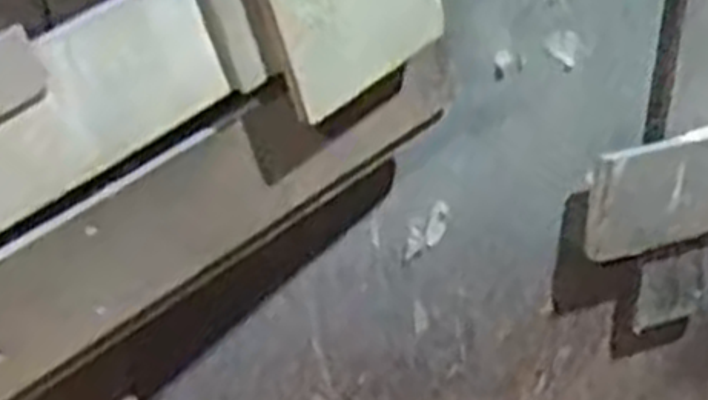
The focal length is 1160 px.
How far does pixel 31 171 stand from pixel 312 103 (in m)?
0.170

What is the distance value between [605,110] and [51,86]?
53.8cm

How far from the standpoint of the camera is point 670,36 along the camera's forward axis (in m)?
1.002

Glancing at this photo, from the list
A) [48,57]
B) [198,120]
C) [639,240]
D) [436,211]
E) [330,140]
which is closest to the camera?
[48,57]

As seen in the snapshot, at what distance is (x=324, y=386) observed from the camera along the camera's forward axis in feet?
3.213

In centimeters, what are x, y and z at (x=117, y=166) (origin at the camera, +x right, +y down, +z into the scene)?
(-13.2, -1.8, 66.6)

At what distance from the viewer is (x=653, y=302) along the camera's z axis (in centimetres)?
110.9

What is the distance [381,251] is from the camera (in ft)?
3.042

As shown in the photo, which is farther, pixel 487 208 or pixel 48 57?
pixel 487 208

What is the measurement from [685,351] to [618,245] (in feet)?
0.720

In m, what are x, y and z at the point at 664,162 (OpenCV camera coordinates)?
(0.277, -0.034, 1.024)

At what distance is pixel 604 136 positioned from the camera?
1.006 m

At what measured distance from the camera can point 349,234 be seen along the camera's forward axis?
0.909 m

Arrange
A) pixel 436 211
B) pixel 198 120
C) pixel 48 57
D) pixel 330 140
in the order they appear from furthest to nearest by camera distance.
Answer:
pixel 436 211, pixel 330 140, pixel 198 120, pixel 48 57

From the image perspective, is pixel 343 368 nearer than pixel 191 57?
No

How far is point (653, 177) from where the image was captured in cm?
102.0

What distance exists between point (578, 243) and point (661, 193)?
0.088m

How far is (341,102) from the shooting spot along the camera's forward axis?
71.7cm

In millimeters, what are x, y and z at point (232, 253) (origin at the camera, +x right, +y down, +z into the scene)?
(-77, 34, 751)

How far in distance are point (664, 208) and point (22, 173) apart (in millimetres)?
616

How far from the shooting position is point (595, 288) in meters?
1.068

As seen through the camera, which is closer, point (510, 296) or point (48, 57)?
point (48, 57)

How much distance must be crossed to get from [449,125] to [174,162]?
279 millimetres
